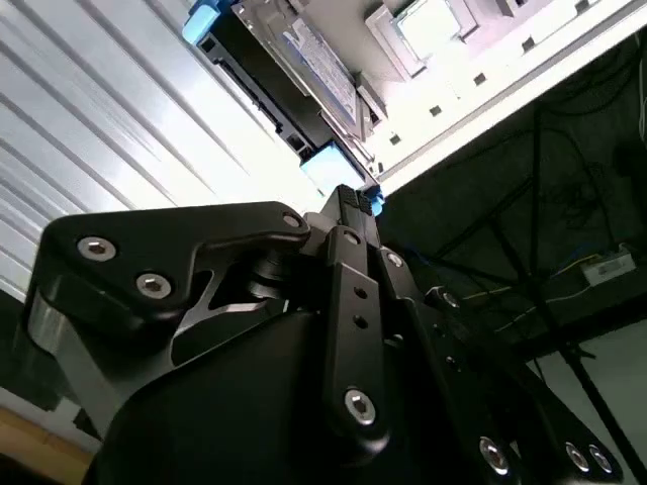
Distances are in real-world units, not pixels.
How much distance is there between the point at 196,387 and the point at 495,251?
144.5 centimetres

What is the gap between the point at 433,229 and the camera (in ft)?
4.416

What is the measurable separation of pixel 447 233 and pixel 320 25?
1.151 m

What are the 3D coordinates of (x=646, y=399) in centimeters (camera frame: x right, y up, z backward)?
(106.7, -52.4, -130.3)

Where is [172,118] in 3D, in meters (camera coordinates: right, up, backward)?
(-0.130, 0.106, -0.344)

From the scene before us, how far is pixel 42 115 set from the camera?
1.139ft

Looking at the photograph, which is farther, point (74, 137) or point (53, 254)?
point (74, 137)

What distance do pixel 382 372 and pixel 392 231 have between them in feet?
4.297

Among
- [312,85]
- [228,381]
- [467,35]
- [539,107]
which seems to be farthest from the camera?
[539,107]

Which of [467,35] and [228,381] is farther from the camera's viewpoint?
[467,35]

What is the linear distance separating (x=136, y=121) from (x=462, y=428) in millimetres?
361

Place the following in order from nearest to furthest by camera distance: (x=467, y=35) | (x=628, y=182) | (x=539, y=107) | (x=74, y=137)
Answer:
1. (x=467, y=35)
2. (x=74, y=137)
3. (x=539, y=107)
4. (x=628, y=182)

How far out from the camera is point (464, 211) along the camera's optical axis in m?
1.304

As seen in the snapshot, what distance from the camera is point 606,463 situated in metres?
0.083

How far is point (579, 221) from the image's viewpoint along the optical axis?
1302 millimetres

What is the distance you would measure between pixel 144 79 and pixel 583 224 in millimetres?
1411

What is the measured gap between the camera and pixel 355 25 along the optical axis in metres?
0.288

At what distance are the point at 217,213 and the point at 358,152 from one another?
11.1cm

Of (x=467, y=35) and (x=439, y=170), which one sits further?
(x=439, y=170)

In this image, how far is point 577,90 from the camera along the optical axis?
1090mm

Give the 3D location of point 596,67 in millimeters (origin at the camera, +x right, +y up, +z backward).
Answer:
(734, 464, -1056)

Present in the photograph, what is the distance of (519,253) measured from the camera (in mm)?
1368

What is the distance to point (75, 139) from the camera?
1.176ft
